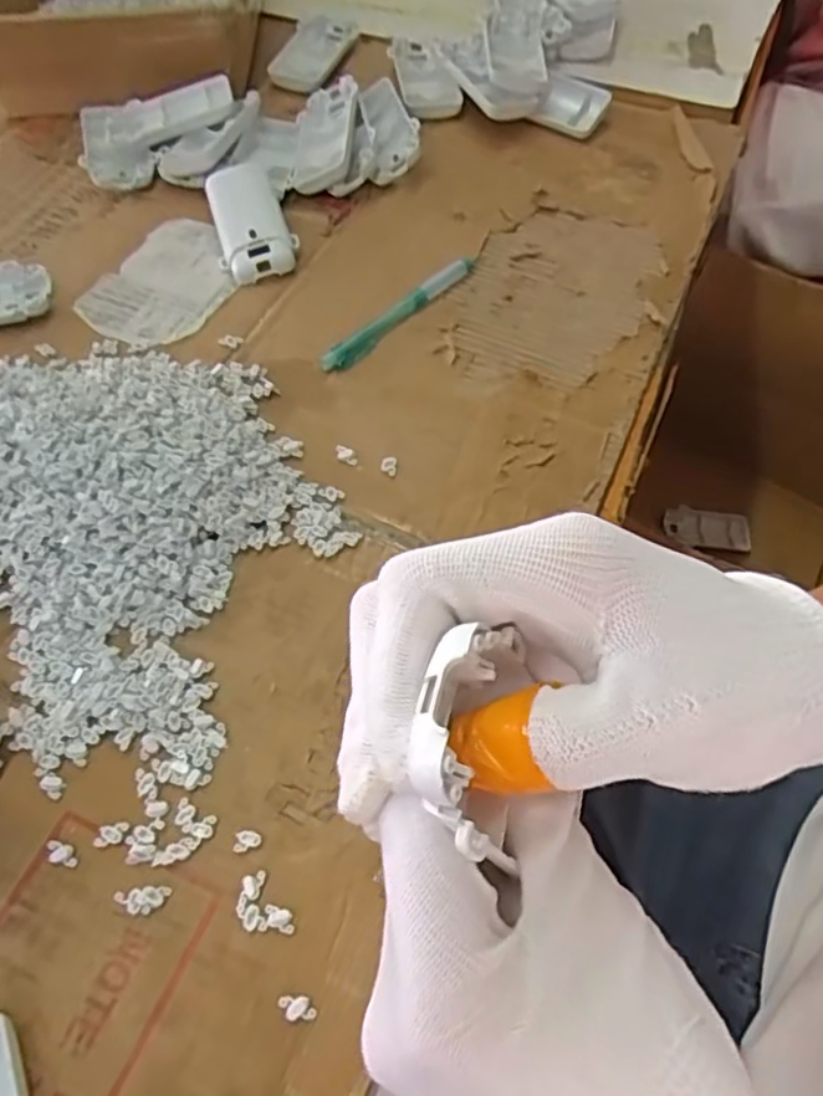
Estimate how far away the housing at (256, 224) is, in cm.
52.1
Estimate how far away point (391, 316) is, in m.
0.479
